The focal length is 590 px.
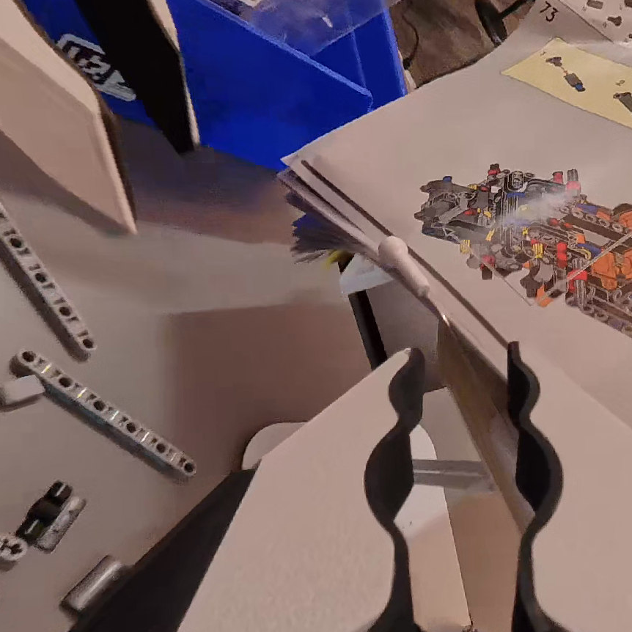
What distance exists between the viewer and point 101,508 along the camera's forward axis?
10.97 inches

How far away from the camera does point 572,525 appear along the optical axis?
0.07 metres

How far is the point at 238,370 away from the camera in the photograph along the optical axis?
1.156 feet

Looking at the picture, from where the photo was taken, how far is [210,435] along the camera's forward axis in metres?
0.33

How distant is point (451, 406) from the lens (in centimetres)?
47.3

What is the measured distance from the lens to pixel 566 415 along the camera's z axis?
0.10 metres

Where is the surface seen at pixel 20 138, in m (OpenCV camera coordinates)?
(-0.043, -0.026, 0.115)

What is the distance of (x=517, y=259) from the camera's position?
0.20m

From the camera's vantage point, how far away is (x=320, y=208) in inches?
10.36

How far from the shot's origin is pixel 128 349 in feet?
1.04
